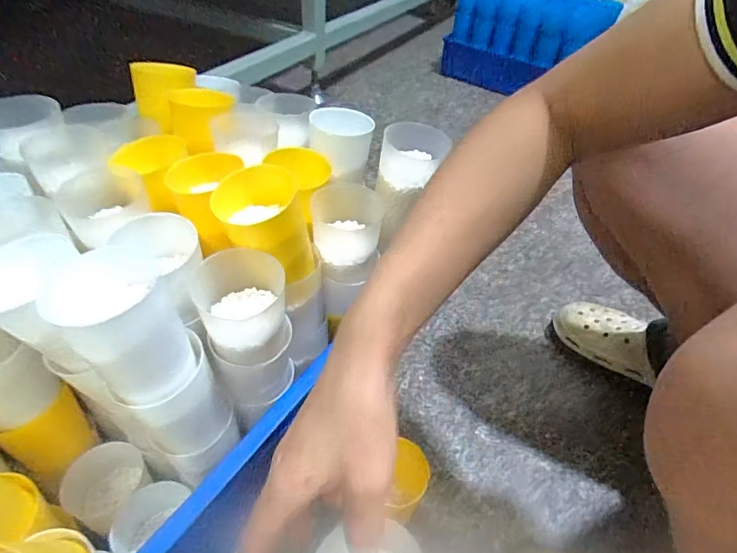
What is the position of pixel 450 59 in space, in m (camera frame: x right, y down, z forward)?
(0.227, -0.601, 1.277)

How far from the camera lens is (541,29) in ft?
3.815

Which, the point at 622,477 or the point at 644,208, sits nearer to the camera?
the point at 644,208

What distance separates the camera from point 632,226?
1.317 ft

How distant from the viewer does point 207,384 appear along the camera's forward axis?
1.086ft

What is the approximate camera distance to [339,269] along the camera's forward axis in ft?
1.345

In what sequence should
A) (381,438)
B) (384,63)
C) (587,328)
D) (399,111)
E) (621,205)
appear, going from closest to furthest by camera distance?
(381,438) < (621,205) < (587,328) < (399,111) < (384,63)

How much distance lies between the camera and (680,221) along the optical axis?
391mm

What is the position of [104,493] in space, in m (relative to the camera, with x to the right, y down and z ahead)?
(-0.242, 0.199, 0.423)

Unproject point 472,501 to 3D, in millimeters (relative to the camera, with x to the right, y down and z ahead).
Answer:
(113, 244, 499)

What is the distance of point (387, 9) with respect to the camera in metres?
1.287

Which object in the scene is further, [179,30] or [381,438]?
[179,30]

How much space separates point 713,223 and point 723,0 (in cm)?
22.9

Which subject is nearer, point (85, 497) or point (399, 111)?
point (85, 497)

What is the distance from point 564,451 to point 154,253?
49.7 centimetres

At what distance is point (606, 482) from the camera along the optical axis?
0.518 metres

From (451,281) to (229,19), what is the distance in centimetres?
107.6

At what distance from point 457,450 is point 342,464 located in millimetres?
353

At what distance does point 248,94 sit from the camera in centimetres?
52.6

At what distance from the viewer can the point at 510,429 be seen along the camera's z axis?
56.6 centimetres

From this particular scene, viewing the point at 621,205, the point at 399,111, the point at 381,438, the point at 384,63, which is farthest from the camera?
the point at 384,63

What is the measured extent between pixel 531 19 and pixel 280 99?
939mm

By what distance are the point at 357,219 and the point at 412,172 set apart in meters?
0.069
